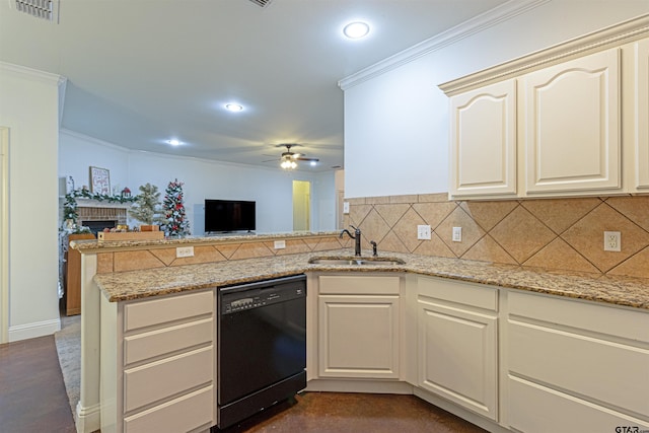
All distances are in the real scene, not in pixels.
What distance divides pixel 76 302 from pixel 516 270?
459cm

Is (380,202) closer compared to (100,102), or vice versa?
(380,202)

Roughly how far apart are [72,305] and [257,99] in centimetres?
328

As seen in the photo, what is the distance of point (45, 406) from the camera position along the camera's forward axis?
2059 mm

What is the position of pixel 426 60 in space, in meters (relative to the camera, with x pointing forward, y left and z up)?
(2.60, -0.83, 1.27)

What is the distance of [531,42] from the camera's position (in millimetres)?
2072

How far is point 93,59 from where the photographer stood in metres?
2.74

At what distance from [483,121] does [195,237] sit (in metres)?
2.08

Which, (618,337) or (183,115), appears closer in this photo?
(618,337)

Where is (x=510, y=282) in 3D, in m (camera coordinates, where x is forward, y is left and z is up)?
(1.61, -0.93, -0.33)

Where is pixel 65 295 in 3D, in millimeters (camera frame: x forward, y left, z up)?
(4164, 3359, -1025)

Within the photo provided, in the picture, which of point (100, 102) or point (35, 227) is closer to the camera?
point (35, 227)

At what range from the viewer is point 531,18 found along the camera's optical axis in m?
2.07

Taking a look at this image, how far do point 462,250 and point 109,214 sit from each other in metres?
5.42

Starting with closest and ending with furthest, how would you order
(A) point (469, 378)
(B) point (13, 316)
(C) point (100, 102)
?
(A) point (469, 378), (B) point (13, 316), (C) point (100, 102)

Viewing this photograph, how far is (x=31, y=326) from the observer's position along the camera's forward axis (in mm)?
3121

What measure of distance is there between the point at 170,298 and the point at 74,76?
285cm

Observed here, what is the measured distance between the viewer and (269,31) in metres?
2.36

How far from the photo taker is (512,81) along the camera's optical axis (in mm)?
1857

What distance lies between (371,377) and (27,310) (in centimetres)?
333

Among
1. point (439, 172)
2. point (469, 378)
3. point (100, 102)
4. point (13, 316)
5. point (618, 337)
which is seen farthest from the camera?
point (100, 102)

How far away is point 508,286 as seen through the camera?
1.60 metres

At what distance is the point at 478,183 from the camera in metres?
2.02
